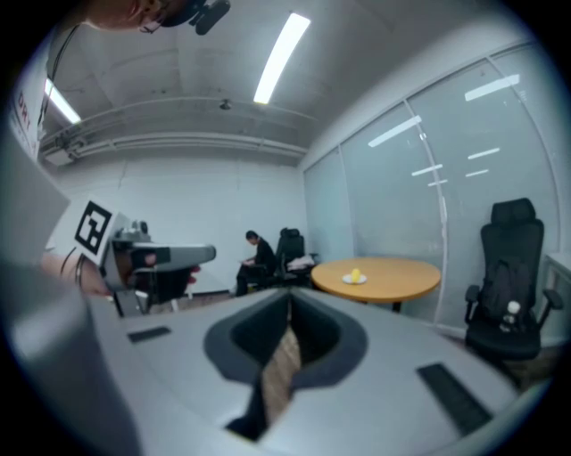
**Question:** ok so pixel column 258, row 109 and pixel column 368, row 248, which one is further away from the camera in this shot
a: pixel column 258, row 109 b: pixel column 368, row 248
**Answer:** a

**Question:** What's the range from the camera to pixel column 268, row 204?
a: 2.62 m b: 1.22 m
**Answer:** a

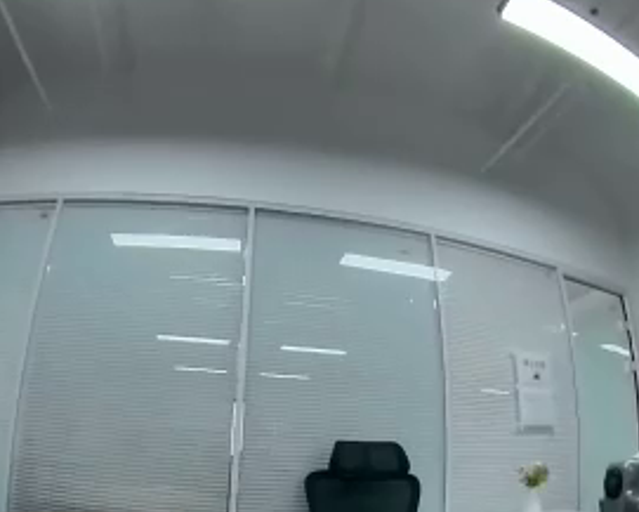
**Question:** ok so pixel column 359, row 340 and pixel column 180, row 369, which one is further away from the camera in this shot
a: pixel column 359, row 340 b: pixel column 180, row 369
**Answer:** a

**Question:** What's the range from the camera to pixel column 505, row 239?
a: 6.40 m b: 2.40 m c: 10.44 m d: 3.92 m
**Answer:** b

